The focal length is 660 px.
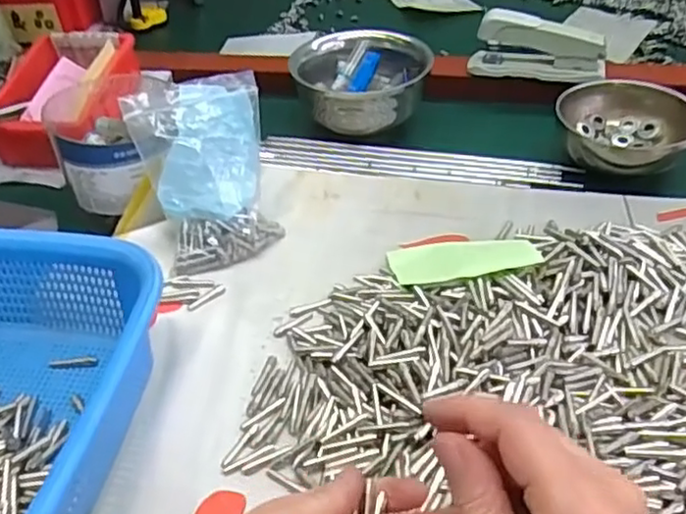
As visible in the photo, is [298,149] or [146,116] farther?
[298,149]

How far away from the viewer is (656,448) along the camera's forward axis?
332 millimetres

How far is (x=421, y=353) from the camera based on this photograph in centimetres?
37.9

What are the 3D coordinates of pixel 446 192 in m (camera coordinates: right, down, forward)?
(0.081, -0.051, 0.523)

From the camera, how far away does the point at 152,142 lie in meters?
0.450

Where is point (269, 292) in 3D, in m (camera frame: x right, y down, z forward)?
(-0.050, 0.024, 0.452)

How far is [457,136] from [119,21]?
47.4 centimetres

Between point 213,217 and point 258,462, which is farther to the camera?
point 213,217

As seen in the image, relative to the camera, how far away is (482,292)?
0.413 metres

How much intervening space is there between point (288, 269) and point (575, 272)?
7.61 inches

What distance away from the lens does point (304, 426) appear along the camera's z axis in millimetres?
367

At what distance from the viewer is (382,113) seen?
577 millimetres

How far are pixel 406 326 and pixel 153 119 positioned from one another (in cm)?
21.7

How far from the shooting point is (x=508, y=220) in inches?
19.68

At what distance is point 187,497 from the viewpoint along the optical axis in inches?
13.40

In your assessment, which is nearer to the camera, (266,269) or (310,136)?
(266,269)

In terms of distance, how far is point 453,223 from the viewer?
50.2 cm

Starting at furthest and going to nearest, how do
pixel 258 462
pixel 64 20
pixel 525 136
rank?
pixel 64 20 > pixel 525 136 > pixel 258 462

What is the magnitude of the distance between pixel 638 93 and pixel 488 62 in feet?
0.490

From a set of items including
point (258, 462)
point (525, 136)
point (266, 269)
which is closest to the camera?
point (258, 462)

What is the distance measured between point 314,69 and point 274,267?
9.33 inches

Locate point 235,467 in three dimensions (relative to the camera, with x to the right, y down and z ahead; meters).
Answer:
(-0.058, 0.113, 0.354)

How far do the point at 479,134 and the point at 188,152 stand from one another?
0.848 feet
